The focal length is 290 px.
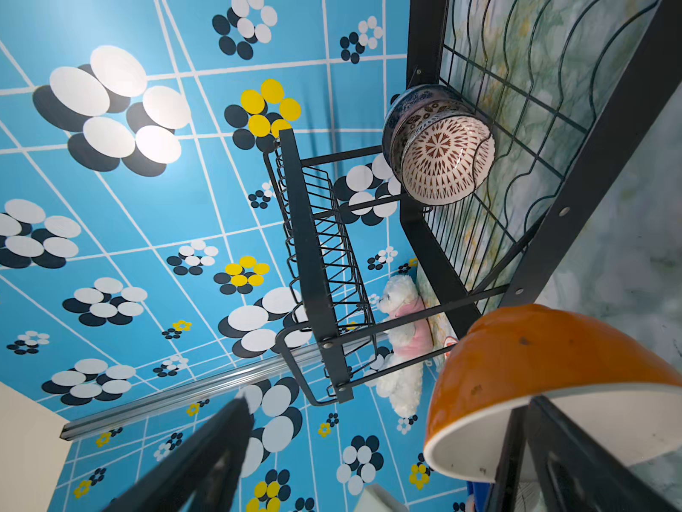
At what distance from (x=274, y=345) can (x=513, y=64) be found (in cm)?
82.4

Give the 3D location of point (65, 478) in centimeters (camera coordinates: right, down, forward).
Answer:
(-64.8, 49.4, 79.3)

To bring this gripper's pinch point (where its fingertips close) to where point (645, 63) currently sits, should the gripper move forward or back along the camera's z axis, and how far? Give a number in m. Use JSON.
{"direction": "forward", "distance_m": 0.024}

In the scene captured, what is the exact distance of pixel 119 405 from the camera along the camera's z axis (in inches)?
34.68

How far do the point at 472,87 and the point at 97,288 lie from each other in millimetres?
735

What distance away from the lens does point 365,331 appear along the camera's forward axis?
244 millimetres

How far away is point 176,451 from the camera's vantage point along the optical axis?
0.267 ft

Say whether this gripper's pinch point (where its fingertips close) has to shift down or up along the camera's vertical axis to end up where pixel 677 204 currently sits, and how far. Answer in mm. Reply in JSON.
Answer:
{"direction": "up", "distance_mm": 81}

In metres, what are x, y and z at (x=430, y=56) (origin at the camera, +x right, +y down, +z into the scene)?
(0.118, -0.241, 0.354)

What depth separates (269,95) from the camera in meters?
0.46

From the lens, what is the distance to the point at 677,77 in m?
0.13

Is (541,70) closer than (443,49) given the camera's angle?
Yes

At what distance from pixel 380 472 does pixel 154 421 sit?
61.6 centimetres

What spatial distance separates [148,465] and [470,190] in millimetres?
945

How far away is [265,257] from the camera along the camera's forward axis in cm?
66.1

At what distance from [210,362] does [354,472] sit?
0.47 meters

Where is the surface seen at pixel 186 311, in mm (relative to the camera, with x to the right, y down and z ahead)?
(-347, 118, 714)

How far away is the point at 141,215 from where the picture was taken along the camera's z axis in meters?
0.55

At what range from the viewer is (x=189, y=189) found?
1.737 feet

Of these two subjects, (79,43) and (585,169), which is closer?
(585,169)

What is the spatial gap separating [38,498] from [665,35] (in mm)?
1213

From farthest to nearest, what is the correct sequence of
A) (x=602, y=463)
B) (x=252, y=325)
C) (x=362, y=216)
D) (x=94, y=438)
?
(x=94, y=438)
(x=252, y=325)
(x=362, y=216)
(x=602, y=463)

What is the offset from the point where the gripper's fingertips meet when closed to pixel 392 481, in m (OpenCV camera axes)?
(0.113, 0.452, 0.581)

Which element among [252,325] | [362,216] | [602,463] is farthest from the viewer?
[252,325]

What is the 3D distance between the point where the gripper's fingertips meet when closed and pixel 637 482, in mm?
64

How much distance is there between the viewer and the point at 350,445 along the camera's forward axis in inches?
29.18
